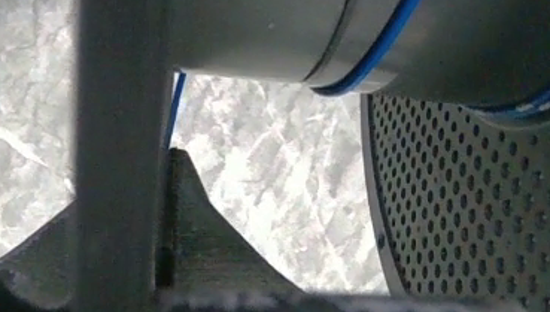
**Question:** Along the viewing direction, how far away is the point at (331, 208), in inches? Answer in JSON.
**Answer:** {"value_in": 12.9}

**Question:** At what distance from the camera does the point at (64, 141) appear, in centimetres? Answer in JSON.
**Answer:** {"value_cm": 26.7}

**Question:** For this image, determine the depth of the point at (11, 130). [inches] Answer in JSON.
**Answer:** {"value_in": 10.1}

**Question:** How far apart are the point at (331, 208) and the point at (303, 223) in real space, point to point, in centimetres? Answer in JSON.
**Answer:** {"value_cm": 1.6}

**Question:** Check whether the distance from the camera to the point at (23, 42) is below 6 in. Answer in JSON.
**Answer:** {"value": false}

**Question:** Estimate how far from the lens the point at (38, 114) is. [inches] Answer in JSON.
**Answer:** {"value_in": 10.3}

